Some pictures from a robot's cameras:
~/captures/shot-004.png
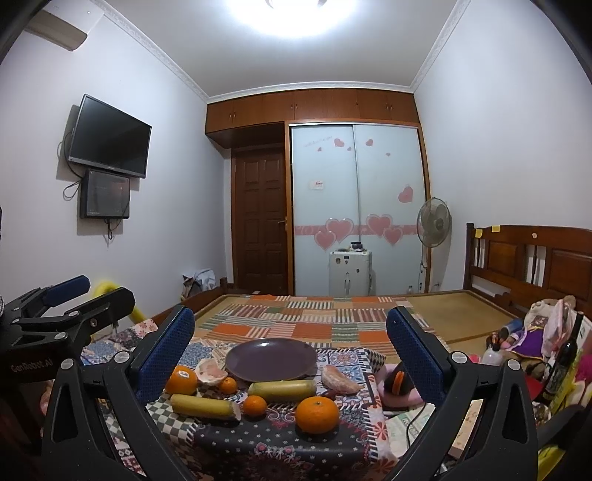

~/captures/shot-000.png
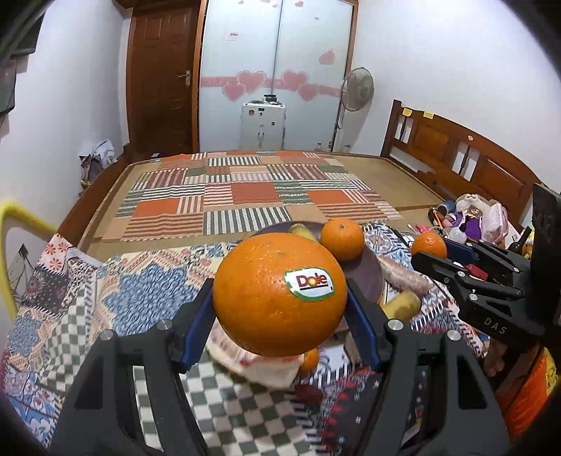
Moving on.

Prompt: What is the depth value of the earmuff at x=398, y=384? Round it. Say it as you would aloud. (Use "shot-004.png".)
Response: forty-four centimetres

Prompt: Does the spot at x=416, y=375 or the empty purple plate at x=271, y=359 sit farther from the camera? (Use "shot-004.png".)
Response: the empty purple plate at x=271, y=359

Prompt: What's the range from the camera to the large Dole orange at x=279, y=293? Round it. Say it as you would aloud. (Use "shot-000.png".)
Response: eight centimetres

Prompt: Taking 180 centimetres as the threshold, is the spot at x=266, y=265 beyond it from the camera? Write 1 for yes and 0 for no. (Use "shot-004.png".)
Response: 1

